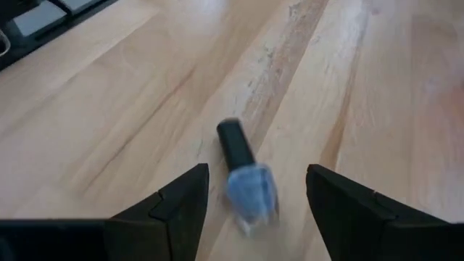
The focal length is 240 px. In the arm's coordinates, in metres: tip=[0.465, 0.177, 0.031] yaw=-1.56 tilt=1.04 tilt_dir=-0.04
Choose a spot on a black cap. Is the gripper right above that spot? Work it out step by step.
Black cap: pixel (235, 145)
Where the gripper would land: (252, 181)
Offset right in the picture: about -0.008 m
Offset up in the picture: about 0.024 m
Picture right, in the arm's axes = (cos(yaw), sin(yaw)) = (cos(-1.56), sin(-1.56)) = (0.011, -1.000)
Picture up, in the arm's axes = (-sin(yaw), cos(yaw)) = (1.000, 0.011)
Move = offset right * picture right + offset up * picture up = -0.008 * (0.011, -1.000) + 0.024 * (1.000, 0.011) = (0.024, 0.008) m
New position = tip + move = (0.465, 0.177) + (0.024, 0.008) = (0.489, 0.185) m
Length of the move = sqrt(0.024^2 + 0.008^2) = 0.025 m
Lined up (within 0.02 m)? 0.025 >= 0.02, so no
